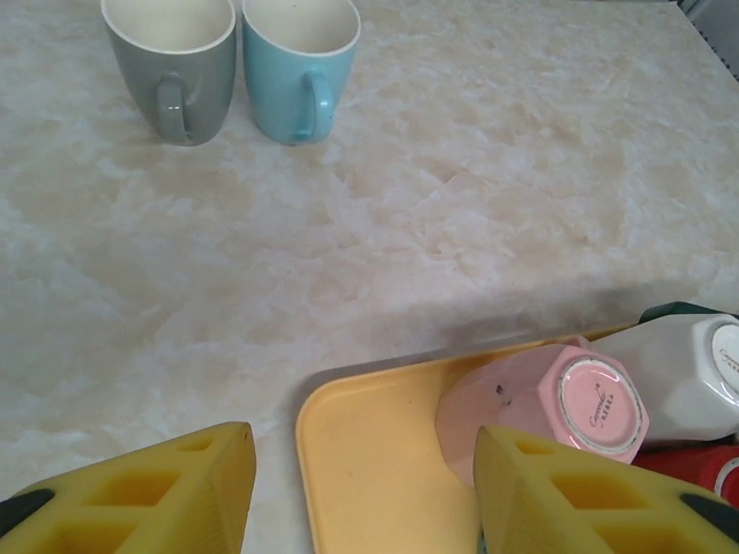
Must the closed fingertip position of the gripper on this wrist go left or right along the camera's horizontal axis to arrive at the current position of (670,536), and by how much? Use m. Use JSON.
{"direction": "right", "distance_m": 0.038}

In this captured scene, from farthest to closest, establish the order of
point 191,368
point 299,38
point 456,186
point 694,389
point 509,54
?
point 509,54, point 456,186, point 299,38, point 191,368, point 694,389

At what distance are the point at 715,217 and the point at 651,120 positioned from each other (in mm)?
135

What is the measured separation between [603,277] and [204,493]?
0.420 meters

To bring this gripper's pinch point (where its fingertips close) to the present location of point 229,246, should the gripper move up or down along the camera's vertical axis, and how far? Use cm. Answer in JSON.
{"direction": "up", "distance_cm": 6.0}

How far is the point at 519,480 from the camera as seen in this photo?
0.069m

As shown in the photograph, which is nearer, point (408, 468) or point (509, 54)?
point (408, 468)

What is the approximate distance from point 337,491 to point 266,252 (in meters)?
0.174

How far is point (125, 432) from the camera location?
27.1 centimetres

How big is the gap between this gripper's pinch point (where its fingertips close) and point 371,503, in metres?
0.215

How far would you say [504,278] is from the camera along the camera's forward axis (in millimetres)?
383

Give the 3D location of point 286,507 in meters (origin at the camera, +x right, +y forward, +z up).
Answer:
(-0.045, 0.273, -0.137)

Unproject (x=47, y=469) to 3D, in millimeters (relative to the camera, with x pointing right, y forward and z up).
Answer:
(-178, 255, -107)

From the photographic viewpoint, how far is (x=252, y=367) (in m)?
0.305

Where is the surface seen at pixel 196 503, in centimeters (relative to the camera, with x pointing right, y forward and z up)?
(-2.3, 6.4, -3.2)

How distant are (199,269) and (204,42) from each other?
0.545 feet

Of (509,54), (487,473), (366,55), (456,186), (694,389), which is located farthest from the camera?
(509,54)

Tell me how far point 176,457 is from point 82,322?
0.265 meters

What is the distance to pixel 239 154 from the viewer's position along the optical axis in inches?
14.76

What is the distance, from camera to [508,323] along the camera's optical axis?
365 mm

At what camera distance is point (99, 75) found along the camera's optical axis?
0.376 metres

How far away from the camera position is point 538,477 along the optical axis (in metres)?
0.068

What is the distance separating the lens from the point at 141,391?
11.12 inches

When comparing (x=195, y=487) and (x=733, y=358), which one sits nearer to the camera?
(x=195, y=487)

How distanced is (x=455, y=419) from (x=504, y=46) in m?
0.442

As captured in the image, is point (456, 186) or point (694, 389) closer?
point (694, 389)

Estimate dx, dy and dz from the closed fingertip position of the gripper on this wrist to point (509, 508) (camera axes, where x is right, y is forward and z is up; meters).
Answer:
(0.023, -0.020, -0.003)
